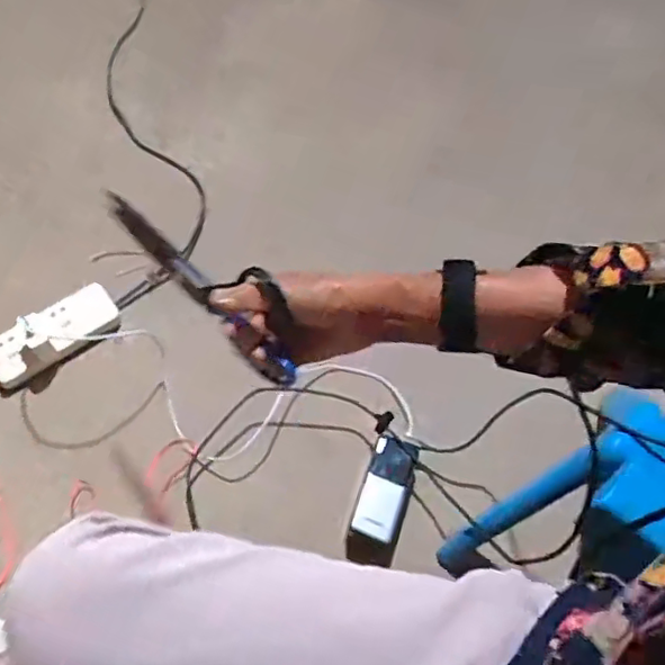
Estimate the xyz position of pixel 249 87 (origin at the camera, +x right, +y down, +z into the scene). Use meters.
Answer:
(-0.136, -0.402, 0.986)

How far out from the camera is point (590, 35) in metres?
0.874

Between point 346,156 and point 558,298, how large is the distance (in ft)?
2.422

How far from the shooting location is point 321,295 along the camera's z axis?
0.479m

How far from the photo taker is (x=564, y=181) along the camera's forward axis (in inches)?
43.38

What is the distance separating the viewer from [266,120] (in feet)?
3.419

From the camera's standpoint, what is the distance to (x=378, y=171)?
1.116 m

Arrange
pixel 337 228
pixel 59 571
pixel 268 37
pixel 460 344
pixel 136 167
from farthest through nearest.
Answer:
pixel 337 228, pixel 136 167, pixel 268 37, pixel 460 344, pixel 59 571

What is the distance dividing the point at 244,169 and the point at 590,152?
1.909 feet

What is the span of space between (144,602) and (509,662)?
19.8 cm

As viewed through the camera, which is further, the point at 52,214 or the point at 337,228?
the point at 337,228

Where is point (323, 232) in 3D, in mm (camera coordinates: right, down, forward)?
(-20, -203, 1258)

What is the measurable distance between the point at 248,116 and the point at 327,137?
5.63 inches

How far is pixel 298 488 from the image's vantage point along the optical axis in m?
0.864

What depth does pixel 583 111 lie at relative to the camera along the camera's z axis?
936 millimetres

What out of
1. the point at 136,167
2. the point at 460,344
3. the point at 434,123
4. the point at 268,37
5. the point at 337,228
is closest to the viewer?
the point at 460,344

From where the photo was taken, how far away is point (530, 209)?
1.158 meters

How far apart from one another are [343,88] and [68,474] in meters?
0.693

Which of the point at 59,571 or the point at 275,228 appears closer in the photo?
the point at 59,571

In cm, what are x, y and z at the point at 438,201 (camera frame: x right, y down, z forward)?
(19.2, -24.3, 117.3)

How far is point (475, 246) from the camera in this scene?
4.070 ft

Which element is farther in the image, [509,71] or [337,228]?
[337,228]

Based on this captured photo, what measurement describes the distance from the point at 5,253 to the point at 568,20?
3.139 ft
